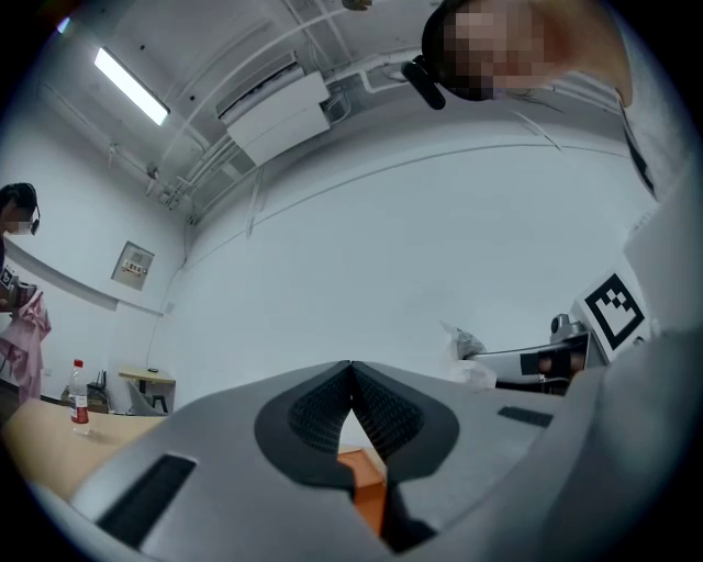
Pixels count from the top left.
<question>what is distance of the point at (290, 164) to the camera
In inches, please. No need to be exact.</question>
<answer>66in</answer>
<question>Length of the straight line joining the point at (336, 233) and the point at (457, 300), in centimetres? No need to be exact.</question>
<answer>67cm</answer>
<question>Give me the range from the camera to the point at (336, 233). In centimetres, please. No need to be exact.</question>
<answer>90cm</answer>
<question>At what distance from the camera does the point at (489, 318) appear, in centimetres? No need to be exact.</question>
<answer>48cm</answer>
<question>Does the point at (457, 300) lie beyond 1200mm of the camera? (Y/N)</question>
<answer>N</answer>
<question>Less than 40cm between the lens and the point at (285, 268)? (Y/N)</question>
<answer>N</answer>
